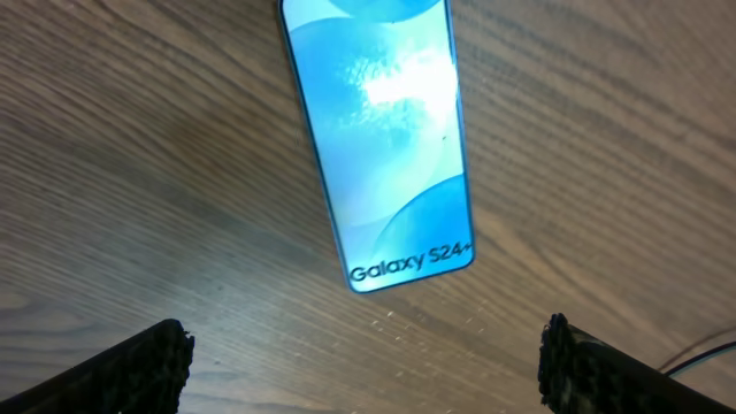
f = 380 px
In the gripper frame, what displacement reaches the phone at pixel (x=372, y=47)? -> 2 millimeters right, 63 millimeters up and 115 millimeters forward
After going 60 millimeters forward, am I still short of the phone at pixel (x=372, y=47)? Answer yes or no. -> yes
